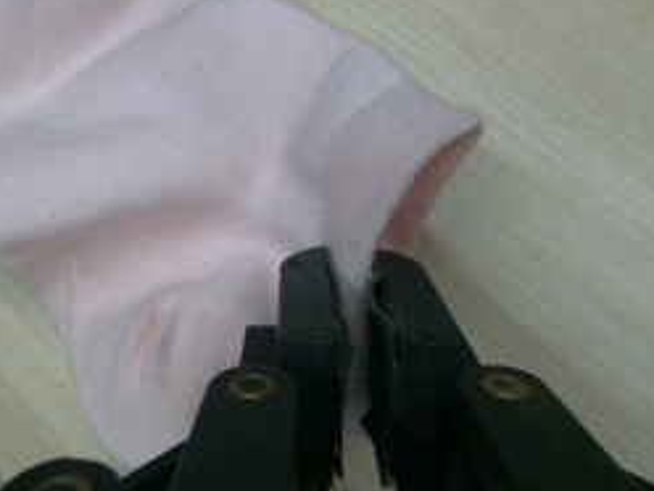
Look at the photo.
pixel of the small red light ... No small red light in this image
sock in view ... Yes
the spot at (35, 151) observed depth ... 5.2 inches
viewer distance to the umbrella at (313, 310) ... Not in the image
